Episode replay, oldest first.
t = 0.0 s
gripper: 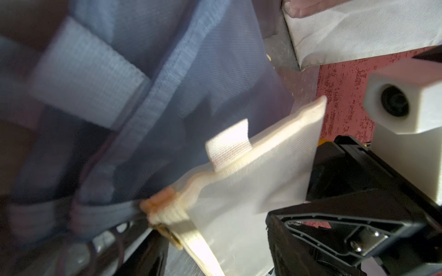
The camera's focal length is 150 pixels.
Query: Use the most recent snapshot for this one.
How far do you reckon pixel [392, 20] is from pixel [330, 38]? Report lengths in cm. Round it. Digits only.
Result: 7
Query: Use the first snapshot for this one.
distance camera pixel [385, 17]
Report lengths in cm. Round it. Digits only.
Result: 21
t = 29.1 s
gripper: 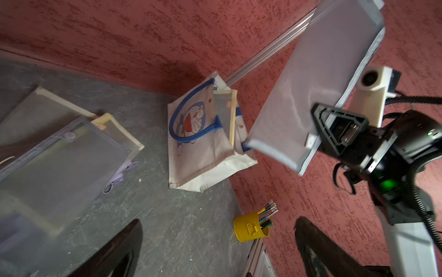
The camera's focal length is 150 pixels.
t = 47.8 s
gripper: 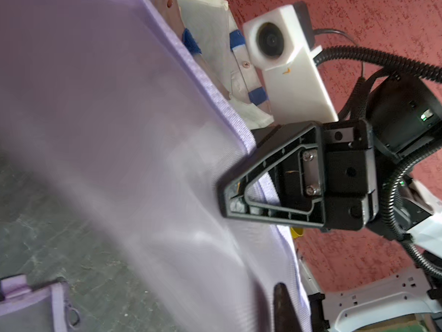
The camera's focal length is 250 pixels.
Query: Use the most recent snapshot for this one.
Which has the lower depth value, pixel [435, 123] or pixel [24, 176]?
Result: pixel [435, 123]
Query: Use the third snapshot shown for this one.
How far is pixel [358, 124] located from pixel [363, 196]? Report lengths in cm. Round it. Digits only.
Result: 5
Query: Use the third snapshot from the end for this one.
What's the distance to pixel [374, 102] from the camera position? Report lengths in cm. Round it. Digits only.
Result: 11
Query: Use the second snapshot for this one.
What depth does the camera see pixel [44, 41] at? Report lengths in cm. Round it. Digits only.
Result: 32
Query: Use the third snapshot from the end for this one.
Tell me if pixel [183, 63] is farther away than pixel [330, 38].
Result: no
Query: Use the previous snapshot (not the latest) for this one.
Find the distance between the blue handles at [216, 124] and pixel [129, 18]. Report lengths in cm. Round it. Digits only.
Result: 30
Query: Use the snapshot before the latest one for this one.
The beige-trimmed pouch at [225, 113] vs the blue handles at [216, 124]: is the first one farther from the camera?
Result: yes
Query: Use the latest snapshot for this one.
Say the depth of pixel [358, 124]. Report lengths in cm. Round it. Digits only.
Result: 15
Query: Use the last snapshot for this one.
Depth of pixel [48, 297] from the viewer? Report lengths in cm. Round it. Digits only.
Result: 32
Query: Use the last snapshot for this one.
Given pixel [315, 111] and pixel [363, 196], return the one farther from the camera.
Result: pixel [315, 111]
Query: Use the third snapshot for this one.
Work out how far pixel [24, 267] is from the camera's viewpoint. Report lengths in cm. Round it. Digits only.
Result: 32
